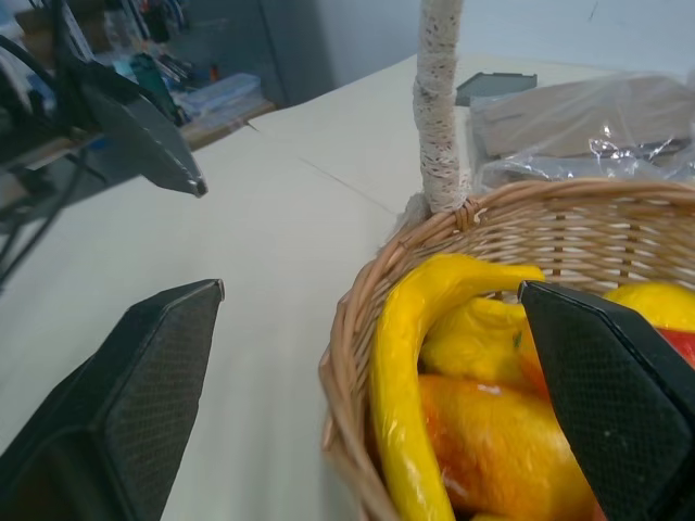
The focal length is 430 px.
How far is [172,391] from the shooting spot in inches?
2.87

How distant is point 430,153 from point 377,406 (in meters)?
0.114

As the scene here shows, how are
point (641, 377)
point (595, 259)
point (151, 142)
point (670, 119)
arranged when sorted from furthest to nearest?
1. point (670, 119)
2. point (595, 259)
3. point (151, 142)
4. point (641, 377)

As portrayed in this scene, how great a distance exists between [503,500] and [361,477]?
0.051m

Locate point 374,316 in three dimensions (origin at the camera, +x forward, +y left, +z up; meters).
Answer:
(0.201, -0.015, -0.027)

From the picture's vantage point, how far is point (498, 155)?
0.415 m

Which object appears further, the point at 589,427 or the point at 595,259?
the point at 595,259

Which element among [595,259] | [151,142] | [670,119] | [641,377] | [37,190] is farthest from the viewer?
[670,119]

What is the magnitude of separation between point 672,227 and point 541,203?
0.222ft

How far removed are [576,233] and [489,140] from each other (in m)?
0.223

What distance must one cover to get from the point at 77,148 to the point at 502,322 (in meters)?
0.200

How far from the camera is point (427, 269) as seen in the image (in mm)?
206

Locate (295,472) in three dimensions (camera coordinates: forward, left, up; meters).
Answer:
(0.236, 0.025, -0.118)

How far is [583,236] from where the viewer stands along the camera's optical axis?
24.5 cm

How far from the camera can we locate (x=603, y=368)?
71 millimetres

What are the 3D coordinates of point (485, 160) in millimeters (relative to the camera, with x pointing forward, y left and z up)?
(453, -153, 105)

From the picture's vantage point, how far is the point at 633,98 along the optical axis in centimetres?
42.5

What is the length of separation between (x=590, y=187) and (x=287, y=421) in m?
0.221

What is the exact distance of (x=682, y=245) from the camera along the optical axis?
0.740 ft

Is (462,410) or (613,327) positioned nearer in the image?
(613,327)

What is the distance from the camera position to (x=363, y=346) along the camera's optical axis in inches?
7.52

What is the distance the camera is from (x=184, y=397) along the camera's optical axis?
0.078m
